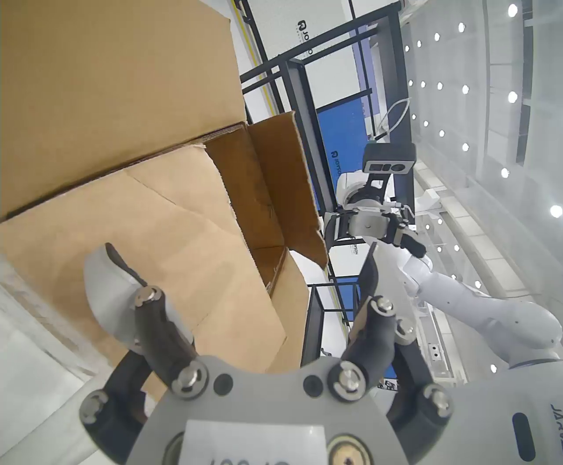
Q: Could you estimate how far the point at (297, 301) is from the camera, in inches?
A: ~15.2 inches
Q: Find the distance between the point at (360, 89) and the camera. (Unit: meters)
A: ~2.378 meters
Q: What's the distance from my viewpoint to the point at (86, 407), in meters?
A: ~0.061 meters
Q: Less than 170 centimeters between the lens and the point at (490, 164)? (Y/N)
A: N
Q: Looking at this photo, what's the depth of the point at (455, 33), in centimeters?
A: ~325.7 centimeters
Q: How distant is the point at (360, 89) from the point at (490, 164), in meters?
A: ~3.415 meters
